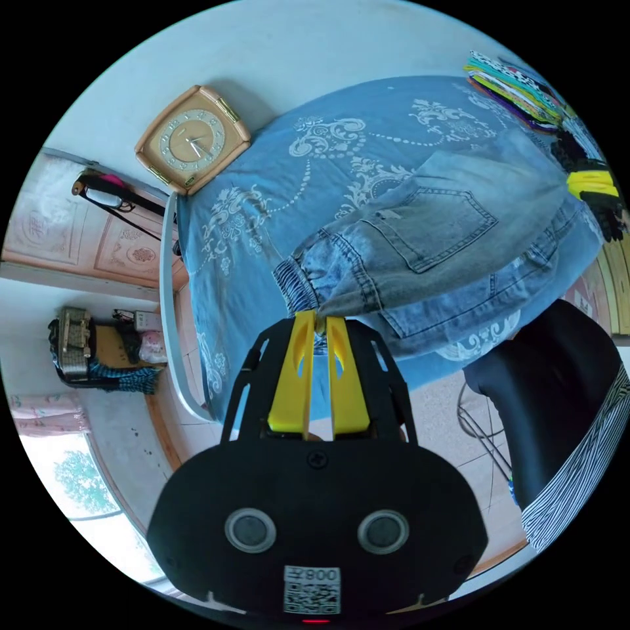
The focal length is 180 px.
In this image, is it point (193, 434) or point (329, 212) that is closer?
point (329, 212)

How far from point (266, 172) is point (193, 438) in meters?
2.759

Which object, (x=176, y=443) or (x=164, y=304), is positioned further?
(x=176, y=443)

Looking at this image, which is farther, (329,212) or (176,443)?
(176,443)

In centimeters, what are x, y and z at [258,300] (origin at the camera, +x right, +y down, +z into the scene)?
(-17.4, -5.7, 51.7)

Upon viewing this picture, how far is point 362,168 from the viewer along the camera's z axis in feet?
1.424

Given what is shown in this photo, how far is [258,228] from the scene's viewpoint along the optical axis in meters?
0.544

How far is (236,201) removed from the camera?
60.1cm

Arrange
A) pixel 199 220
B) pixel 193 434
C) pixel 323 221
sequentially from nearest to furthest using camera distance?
pixel 323 221 < pixel 199 220 < pixel 193 434

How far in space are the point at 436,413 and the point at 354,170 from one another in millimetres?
1243

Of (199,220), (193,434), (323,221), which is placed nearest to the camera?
(323,221)

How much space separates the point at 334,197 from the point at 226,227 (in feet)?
1.407

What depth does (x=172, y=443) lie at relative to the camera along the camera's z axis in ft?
6.511

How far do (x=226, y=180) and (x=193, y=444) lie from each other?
9.208 ft

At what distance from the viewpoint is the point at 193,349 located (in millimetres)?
1728

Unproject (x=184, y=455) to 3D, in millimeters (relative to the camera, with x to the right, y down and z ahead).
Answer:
(-2006, 2008, 1858)

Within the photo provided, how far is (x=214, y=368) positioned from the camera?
1.822 feet

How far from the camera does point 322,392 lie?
417mm

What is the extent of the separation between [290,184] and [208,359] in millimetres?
660

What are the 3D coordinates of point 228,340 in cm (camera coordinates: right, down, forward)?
(-28.7, 6.4, 54.5)

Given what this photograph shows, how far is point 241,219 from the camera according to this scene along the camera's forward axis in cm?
58.2

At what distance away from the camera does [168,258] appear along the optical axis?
58.9 cm

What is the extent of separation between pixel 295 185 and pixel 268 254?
0.257m
